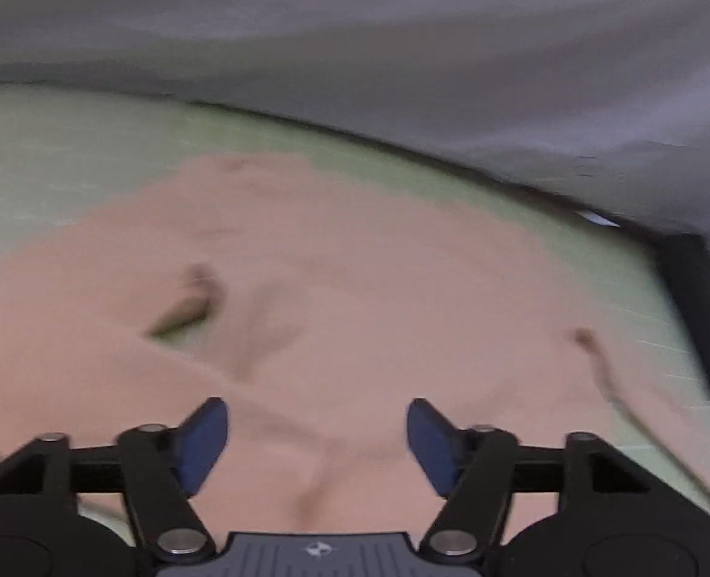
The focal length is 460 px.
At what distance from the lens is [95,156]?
353 mm

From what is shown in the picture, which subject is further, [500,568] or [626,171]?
[626,171]

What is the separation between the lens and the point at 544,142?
514 millimetres

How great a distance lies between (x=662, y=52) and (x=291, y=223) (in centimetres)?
50.0

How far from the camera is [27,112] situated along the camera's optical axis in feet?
1.180

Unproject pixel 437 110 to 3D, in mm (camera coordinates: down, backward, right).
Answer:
(-205, -494, 98)

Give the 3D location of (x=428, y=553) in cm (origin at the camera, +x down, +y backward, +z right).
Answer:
(3.8, -5.8, 1.1)

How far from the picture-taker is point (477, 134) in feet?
1.705

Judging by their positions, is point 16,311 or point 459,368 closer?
point 16,311

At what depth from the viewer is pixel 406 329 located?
0.347 m

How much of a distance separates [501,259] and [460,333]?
0.474 feet

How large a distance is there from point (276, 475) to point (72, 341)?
0.487 feet

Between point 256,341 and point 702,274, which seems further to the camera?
point 702,274

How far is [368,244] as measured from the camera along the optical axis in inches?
15.77

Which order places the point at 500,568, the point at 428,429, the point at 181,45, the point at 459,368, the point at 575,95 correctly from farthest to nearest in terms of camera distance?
the point at 575,95, the point at 181,45, the point at 459,368, the point at 428,429, the point at 500,568

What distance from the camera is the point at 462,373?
34.1cm

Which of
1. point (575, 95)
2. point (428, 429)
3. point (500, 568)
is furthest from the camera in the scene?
point (575, 95)

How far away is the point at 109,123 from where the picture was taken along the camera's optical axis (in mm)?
391

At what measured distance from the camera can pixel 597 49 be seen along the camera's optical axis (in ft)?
1.396

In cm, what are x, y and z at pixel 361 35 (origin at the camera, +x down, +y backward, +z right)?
(-25.6, -41.4, 1.1)

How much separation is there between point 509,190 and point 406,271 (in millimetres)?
293

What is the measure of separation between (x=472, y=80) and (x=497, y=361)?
1.014 feet

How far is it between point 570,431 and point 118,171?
448 mm
